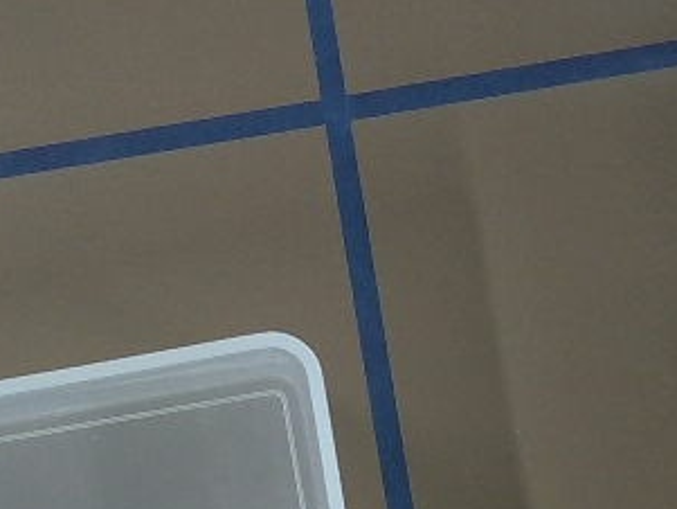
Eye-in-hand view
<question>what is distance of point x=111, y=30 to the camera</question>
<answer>411 mm</answer>
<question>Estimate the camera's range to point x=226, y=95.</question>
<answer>408 mm</answer>
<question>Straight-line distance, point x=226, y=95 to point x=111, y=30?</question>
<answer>51 mm</answer>
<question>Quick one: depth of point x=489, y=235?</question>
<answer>403 mm</answer>
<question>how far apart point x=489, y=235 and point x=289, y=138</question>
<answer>85 mm</answer>
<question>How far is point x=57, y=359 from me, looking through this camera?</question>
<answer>394 mm</answer>
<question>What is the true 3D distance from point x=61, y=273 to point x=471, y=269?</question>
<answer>156 mm</answer>
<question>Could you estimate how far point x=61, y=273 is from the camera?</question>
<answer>399 mm</answer>
